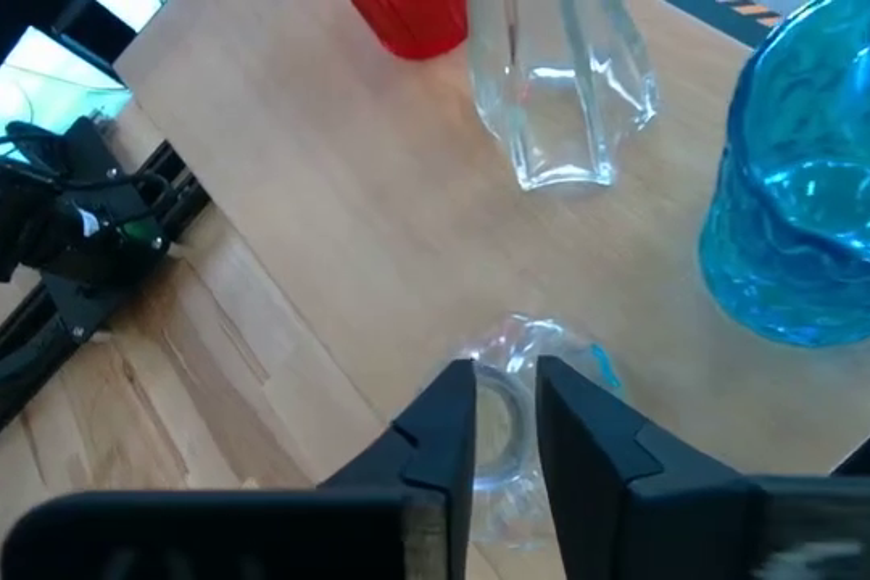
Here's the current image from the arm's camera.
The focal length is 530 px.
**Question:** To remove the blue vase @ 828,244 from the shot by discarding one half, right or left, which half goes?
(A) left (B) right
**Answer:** (B) right

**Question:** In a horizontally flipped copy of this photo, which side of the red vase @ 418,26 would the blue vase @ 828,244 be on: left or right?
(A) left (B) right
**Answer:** (A) left

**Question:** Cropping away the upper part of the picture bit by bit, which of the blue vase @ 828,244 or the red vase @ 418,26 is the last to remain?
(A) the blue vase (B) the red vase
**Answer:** (A) the blue vase

